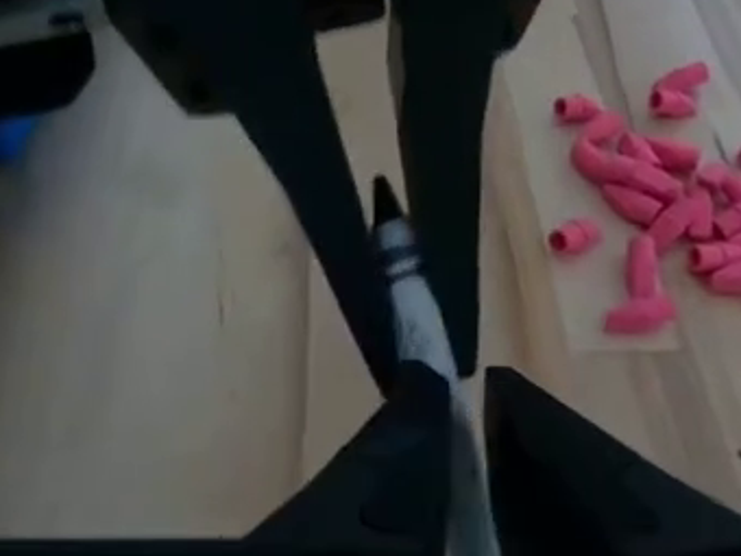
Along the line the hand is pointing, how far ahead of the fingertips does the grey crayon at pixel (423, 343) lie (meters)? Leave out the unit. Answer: 0.010
